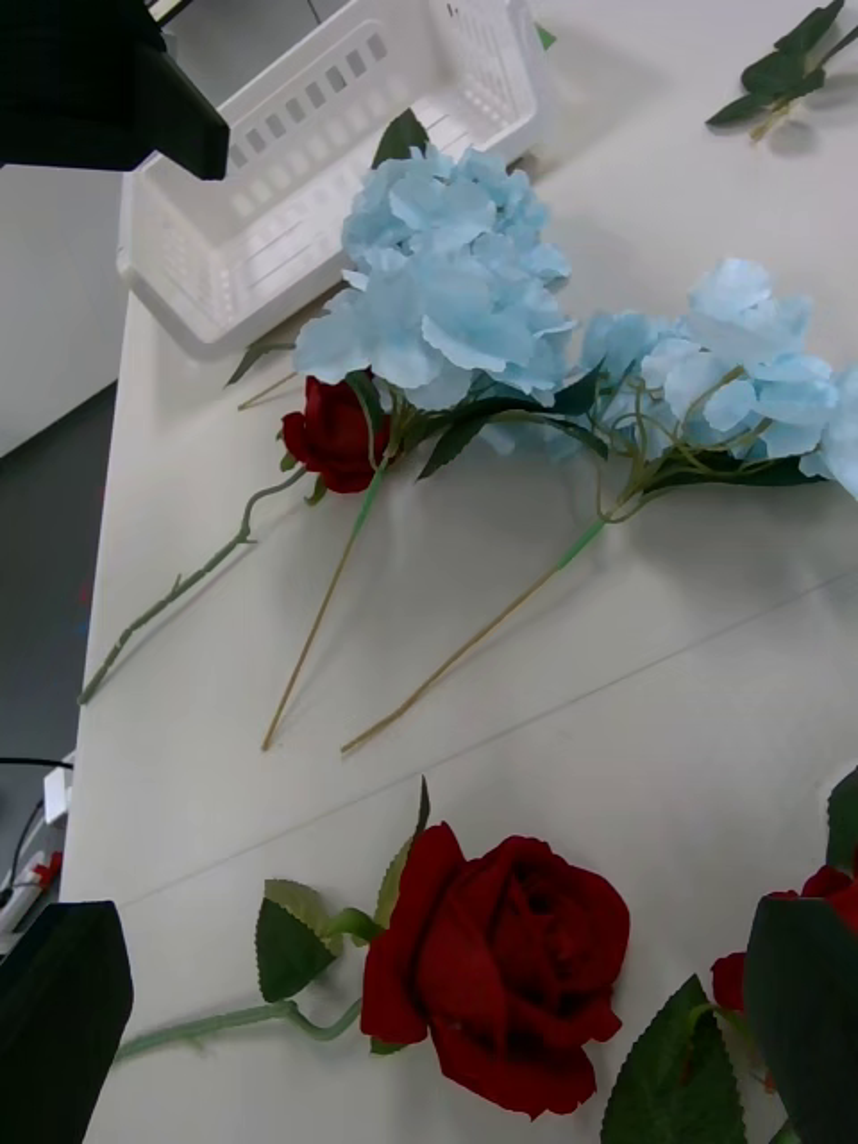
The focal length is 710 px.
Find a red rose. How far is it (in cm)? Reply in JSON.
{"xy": [508, 971], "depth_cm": 21.1}
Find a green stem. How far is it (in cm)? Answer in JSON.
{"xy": [242, 533], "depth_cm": 49.8}
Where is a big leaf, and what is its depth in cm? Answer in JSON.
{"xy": [674, 1078], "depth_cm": 20.2}
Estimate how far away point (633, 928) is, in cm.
25.6
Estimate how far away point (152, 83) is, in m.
0.28
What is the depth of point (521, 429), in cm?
41.9
